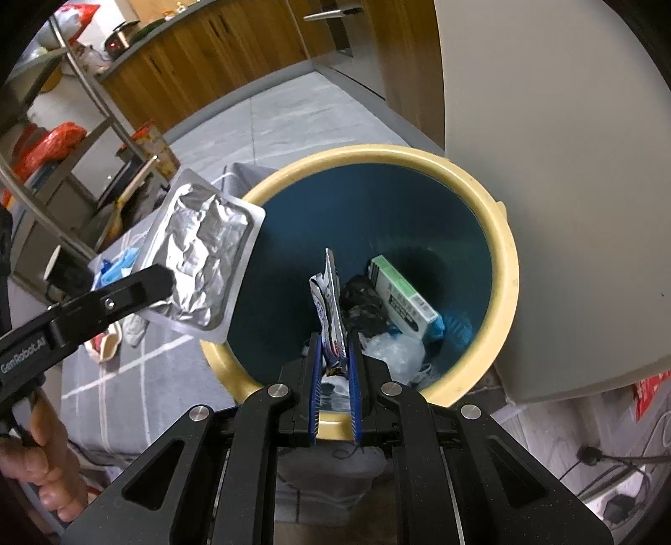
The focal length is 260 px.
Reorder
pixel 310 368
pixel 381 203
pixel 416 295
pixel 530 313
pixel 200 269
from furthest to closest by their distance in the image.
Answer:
pixel 416 295
pixel 381 203
pixel 530 313
pixel 200 269
pixel 310 368

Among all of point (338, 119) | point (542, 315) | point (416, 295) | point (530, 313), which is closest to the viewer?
point (542, 315)

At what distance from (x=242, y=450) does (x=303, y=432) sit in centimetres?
1.9

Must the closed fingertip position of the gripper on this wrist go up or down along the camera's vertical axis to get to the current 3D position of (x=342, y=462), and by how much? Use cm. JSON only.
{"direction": "down", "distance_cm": 14.4}

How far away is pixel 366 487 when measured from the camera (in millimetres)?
285

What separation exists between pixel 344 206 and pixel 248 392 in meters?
0.223

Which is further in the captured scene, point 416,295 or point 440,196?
point 416,295

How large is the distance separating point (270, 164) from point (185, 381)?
722 mm

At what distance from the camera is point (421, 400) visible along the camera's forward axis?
0.237 ft

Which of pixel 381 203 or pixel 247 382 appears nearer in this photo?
pixel 247 382

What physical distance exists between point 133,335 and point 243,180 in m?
0.278

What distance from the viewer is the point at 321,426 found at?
129 millimetres

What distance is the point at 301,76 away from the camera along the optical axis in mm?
1256

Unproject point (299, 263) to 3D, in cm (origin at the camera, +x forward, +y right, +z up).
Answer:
(31.9, -4.5, 1.7)

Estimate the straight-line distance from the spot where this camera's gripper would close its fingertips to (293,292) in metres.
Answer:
0.198

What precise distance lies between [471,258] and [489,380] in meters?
0.243

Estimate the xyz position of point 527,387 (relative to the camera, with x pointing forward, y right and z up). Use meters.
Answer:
(0.243, 0.248, -0.143)

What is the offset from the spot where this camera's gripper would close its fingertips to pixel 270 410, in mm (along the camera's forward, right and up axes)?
(-61, -21, -3)

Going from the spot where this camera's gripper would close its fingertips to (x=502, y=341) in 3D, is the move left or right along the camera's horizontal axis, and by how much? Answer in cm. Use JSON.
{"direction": "right", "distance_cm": 9.5}

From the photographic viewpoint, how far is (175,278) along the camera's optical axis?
121mm

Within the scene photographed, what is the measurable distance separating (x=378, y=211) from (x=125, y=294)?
0.267 m

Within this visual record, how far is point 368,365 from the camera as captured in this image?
0.312 ft

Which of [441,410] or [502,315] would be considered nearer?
[441,410]

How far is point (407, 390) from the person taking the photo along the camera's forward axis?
78 millimetres

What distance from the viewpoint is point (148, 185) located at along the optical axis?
2.516ft

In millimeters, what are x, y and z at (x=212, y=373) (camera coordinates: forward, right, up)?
(197, -108, -84)

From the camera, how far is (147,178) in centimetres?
79.2
